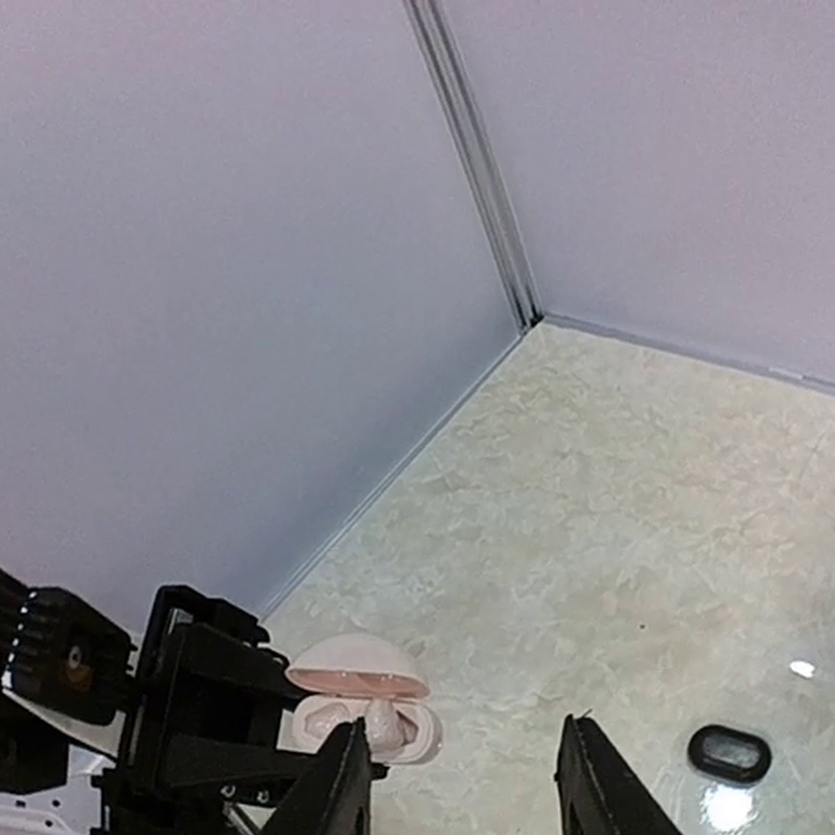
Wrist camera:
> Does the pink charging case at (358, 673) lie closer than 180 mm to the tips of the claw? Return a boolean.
true
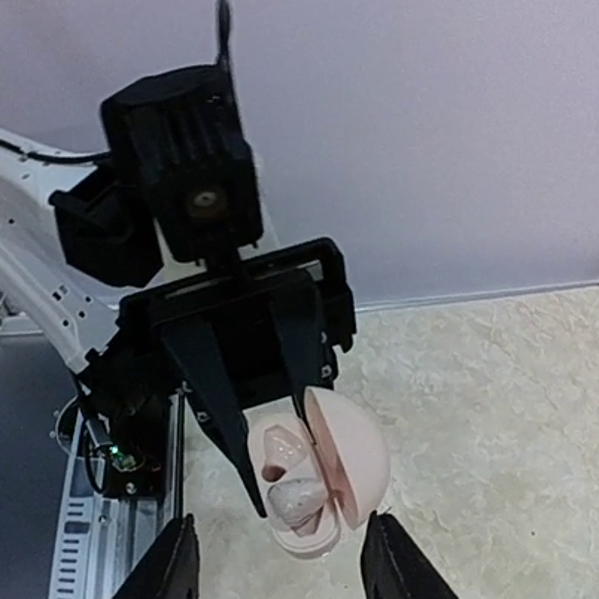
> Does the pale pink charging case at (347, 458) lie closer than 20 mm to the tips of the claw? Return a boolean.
false
